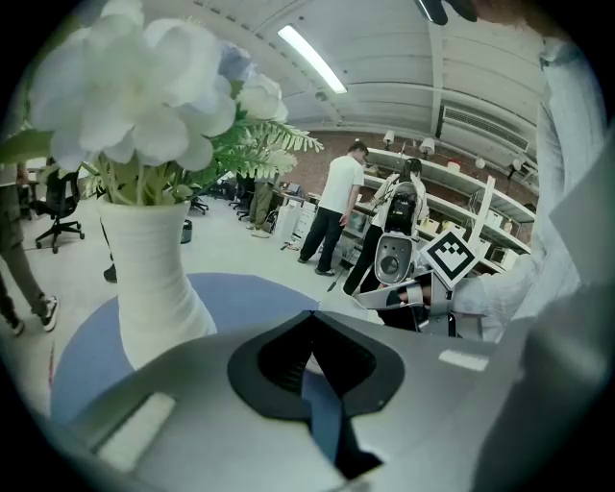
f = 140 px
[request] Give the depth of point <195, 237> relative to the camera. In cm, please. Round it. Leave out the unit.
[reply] 157
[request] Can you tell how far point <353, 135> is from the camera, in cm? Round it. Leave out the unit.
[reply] 255
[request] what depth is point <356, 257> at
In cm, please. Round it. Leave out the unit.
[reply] 200
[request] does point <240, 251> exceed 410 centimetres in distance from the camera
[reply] No
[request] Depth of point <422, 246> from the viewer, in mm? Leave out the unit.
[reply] 1521
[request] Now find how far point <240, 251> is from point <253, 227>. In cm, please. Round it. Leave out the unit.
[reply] 79
